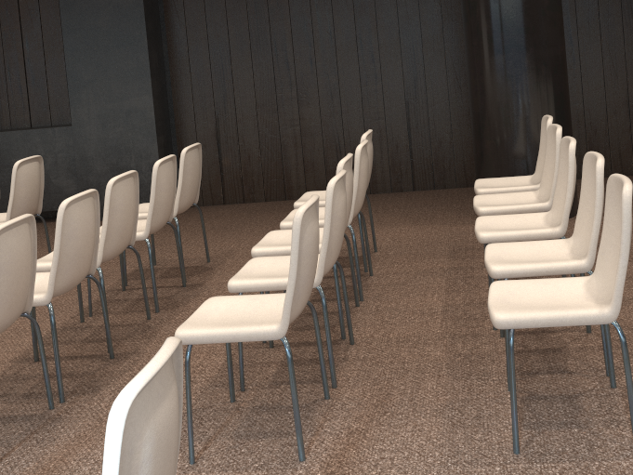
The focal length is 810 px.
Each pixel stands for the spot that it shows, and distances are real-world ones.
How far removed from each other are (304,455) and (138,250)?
13.0 ft

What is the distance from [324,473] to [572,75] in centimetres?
563

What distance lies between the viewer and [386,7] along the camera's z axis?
25.3 ft

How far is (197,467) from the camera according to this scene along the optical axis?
10.5ft

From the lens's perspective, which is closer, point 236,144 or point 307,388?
point 307,388

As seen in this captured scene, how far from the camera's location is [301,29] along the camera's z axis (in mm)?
7880

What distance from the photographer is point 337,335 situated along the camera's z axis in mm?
4369

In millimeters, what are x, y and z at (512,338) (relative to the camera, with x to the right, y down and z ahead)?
(688, 349, 2937)

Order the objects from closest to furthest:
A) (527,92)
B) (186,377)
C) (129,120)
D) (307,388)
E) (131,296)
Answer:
(186,377), (307,388), (131,296), (527,92), (129,120)

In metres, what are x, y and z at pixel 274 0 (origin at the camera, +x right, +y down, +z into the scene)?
(-0.43, -2.33, 7.85)

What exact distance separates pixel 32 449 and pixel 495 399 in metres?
1.85

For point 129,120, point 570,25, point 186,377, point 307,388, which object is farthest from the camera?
point 129,120

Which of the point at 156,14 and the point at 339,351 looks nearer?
the point at 339,351

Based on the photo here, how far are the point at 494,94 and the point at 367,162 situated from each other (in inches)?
67.0

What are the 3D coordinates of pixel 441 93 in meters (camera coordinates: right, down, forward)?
(1.22, -1.39, 7.81)

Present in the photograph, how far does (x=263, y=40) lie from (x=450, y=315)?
173 inches

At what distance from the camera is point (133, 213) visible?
4.64 meters

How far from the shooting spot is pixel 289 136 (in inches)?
321

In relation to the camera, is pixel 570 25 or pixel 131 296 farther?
pixel 570 25

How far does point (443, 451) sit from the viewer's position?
309 centimetres

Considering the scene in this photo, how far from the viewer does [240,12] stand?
794 centimetres

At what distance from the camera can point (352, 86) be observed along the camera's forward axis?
26.0 feet

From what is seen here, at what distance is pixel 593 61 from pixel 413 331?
441 centimetres
